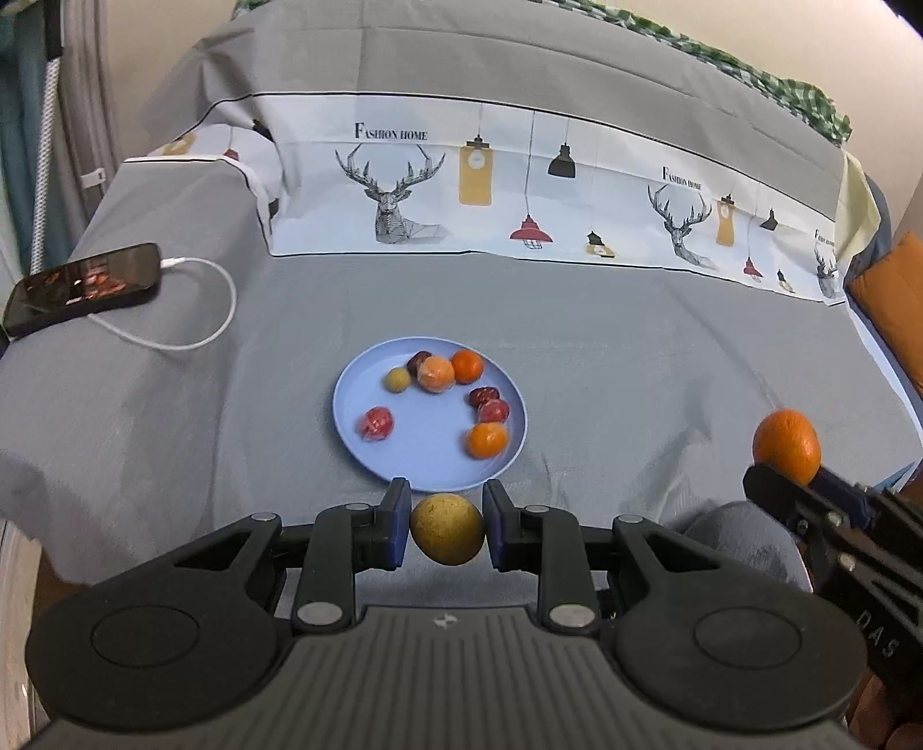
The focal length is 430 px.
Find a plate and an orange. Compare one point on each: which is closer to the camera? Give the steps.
Plate: at (424, 449), depth ≈ 42.1 cm
Orange: at (786, 443), depth ≈ 14.1 cm
Compare the depths: 14.1 < 42.1
Closer: orange
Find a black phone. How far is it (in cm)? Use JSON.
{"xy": [123, 277], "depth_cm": 27.9}
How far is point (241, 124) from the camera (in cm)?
55.7
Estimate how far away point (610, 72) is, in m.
0.612
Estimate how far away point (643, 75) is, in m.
0.615
